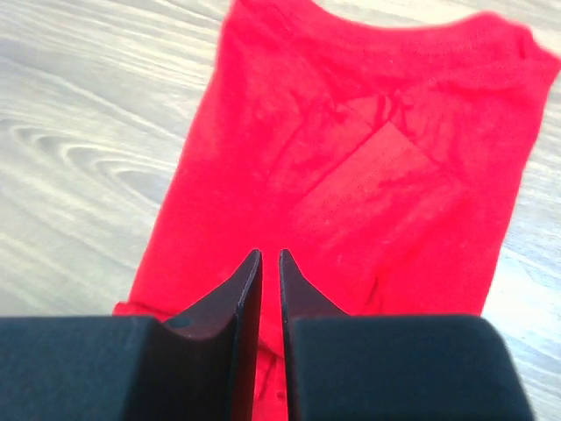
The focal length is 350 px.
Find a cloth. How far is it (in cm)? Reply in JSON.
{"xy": [361, 148], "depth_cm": 25.0}
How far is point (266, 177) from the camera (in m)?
0.262
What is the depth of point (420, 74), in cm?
24.9
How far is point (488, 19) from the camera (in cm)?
24.5
